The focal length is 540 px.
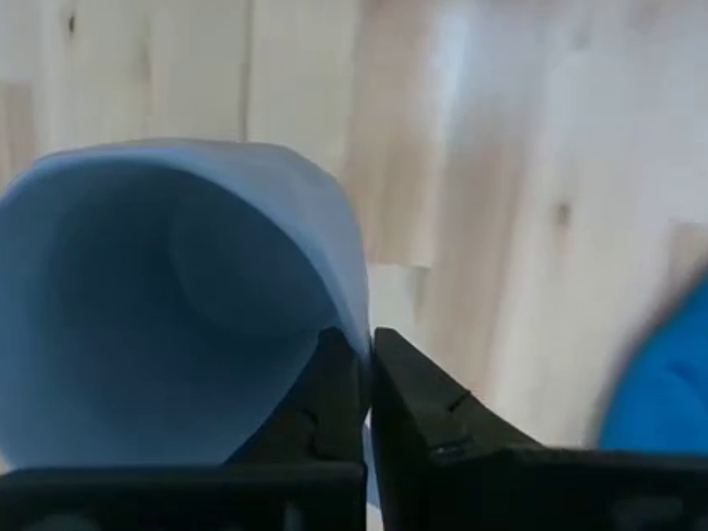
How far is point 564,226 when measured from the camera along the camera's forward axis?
0.844ft

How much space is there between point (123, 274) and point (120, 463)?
0.05 metres

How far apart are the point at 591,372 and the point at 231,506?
0.911 feet

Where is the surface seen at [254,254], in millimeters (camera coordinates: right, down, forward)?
(-31, -3, 163)

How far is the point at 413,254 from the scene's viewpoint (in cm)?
25.6

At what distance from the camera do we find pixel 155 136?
23.0 centimetres

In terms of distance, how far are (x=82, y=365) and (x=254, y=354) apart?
0.05m

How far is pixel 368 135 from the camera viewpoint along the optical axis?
0.782ft

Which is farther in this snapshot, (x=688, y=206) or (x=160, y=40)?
(x=688, y=206)

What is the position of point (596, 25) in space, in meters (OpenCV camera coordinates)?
(0.100, -0.100, 0.233)

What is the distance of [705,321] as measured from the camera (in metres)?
0.27

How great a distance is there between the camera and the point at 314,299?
0.16 meters

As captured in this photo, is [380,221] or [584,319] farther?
[584,319]

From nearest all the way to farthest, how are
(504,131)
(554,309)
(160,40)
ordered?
(160,40)
(504,131)
(554,309)

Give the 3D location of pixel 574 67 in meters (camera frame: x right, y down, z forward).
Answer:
(0.093, -0.084, 0.237)

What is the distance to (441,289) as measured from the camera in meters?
0.26

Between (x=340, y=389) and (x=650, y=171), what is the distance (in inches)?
8.96

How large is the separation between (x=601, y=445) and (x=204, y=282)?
9.03 inches

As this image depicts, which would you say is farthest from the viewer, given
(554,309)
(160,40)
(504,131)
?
(554,309)

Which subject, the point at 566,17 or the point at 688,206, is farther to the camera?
the point at 688,206

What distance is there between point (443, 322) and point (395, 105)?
105 mm

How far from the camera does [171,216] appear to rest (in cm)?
15.9

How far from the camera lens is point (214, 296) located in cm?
16.9
